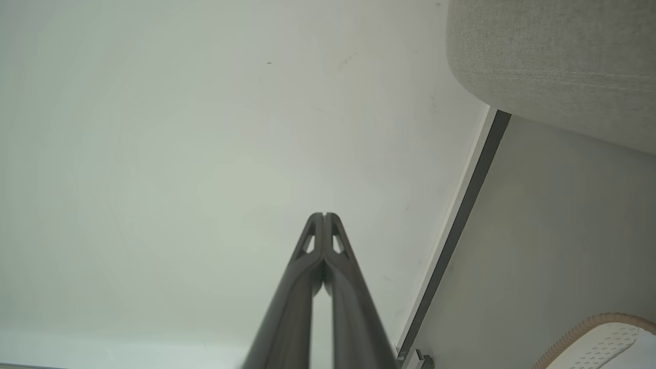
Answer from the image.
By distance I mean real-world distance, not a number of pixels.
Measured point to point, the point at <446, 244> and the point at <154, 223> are 88.7cm apart.
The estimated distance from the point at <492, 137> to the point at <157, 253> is 101.6cm.
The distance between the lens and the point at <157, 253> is 76.0cm.
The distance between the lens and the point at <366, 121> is 60.3cm.
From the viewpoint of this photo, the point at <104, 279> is 79.2cm away.
